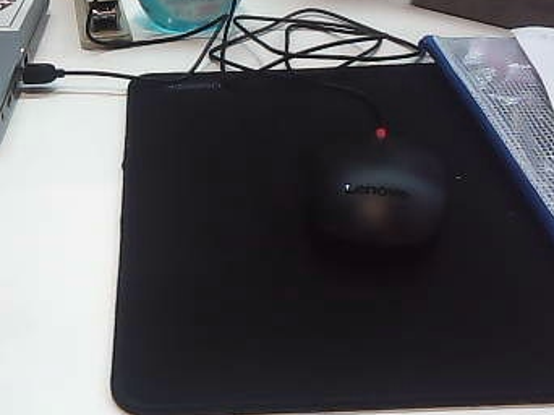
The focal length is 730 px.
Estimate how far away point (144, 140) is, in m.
0.418
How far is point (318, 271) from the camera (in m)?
0.318
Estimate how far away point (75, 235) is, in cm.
35.1
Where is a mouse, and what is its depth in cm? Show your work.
Pixel: (379, 187)
Edge pixels: (314, 179), (445, 200)
Size in the image = sqrt((445 - 314)^2 + (200 - 179)^2) = 133 px
True size ≈ 5.7 cm
Depth = focal length * true size / size in the image = 730 * 5.7 / 133 = 31.3 cm
